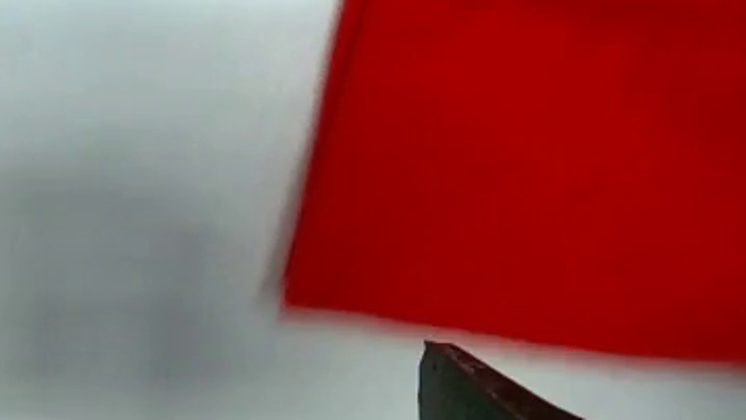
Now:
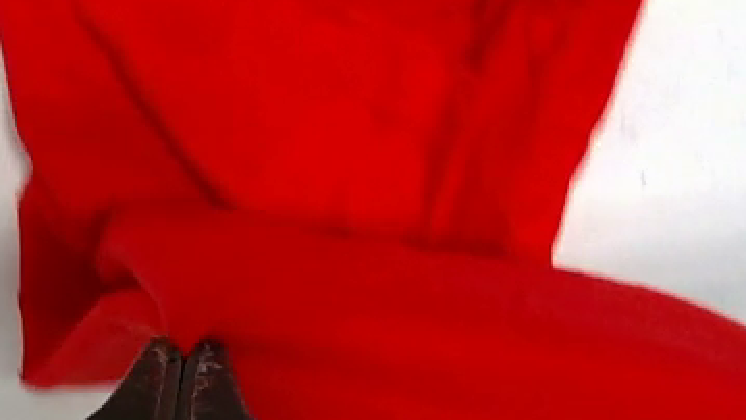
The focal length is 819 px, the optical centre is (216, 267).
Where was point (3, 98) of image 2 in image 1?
[328, 37]
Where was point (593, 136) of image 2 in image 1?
out of view
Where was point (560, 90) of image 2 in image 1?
out of view
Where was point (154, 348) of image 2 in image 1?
on the gripper
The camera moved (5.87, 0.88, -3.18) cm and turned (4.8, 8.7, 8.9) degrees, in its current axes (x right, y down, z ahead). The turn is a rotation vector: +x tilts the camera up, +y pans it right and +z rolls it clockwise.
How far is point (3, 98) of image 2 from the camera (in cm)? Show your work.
In image 1: (328, 37)
Lens distortion: small
Corrected for the turn = (328, 37) rotated by (-4.8, -8.7, -8.9) degrees = (172, 106)
Parallax in x = 172 - 3 = 169 px
Pixels from centre = 172 - 216 = -44 px
Depth = (focal length * move right - pixels from centre * move ahead) / parallax = (819 * 5.87 - (-44) * (-3.18)) / 169 = (4807.53 - 139.92) / 169 = 4667.61 / 169 = 27.6 cm
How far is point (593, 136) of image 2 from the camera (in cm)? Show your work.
In image 1: out of view, so can't triangulate
Estimated depth ~ 34.2 cm
